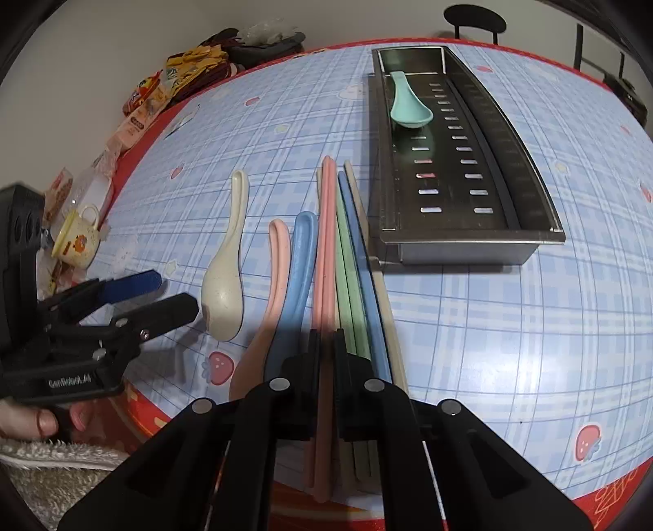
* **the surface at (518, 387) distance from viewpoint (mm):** 93
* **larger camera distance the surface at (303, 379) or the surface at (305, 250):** surface at (305, 250)
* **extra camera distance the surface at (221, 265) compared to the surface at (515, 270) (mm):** 55
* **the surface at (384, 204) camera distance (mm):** 115
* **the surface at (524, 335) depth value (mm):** 103
